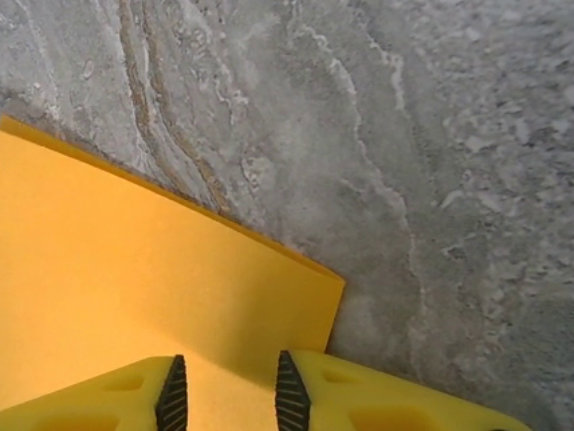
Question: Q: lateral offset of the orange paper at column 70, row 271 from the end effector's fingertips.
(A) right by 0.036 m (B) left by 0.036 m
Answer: B

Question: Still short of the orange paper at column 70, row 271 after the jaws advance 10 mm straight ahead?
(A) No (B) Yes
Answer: B

